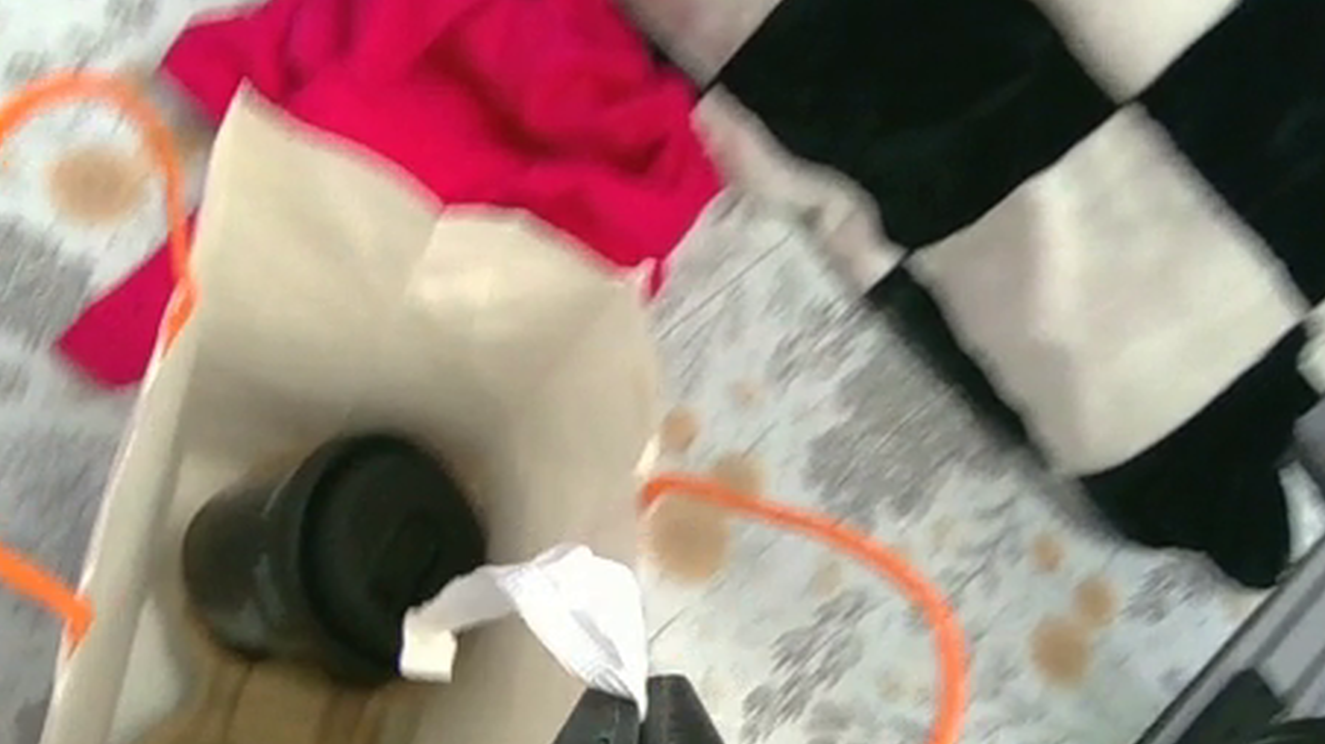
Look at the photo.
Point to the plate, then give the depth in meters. The camera can't see the plate from here.
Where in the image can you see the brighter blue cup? I don't see the brighter blue cup anywhere in the frame.
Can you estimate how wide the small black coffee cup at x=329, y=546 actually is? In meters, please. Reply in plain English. Something like 0.115 m.
